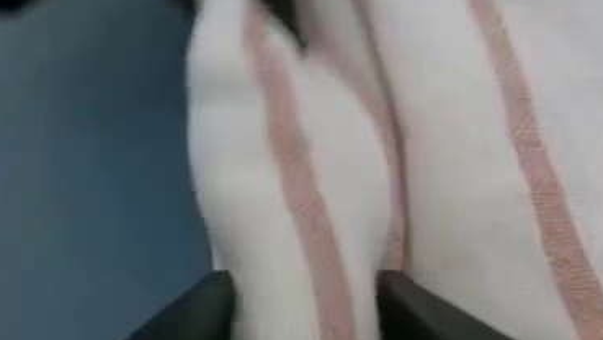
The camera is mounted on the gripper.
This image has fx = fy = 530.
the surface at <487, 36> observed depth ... 15 cm
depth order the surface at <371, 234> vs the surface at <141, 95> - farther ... The surface at <141, 95>
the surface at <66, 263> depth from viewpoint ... 16 cm
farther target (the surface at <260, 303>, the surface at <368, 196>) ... The surface at <368, 196>
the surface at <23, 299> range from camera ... 15 cm
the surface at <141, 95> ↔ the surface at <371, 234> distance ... 11 cm
